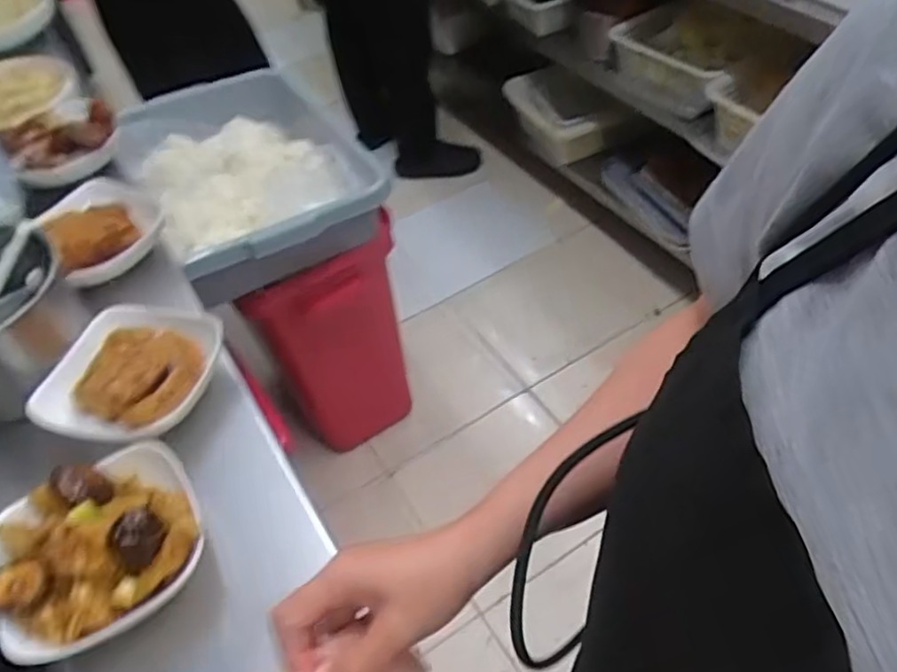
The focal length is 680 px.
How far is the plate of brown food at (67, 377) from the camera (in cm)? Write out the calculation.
Edge pixels: (40, 383), (210, 382)
Real size ≈ 15.9 cm
Apparent size = √((210 − 40)² + (383 − 382)²) = 170 px
Distance from the camera = focal length × real size ÷ apparent size = 680 × 15.9 ÷ 170 = 63.6 cm
